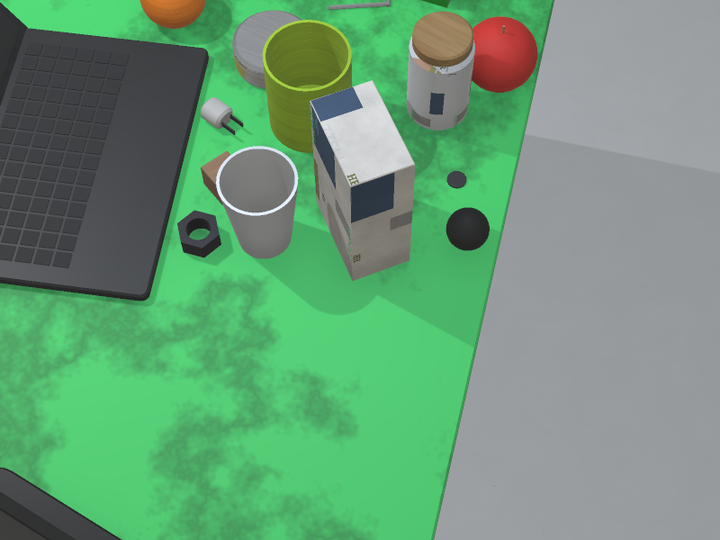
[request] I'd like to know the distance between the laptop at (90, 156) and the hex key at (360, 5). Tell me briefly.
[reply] Roughly 1.1 feet.
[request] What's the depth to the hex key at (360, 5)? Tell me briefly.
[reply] Roughly 4.7 feet.
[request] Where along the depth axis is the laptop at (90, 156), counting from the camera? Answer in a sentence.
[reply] That's 4.3 feet.
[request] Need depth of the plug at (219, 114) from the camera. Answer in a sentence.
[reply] It's about 4.4 feet away.
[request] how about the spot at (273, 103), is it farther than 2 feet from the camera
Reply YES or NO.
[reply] YES
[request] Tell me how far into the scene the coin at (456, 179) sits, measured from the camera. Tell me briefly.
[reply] Around 4.3 feet.
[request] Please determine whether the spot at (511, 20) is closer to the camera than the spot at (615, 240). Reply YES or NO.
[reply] YES
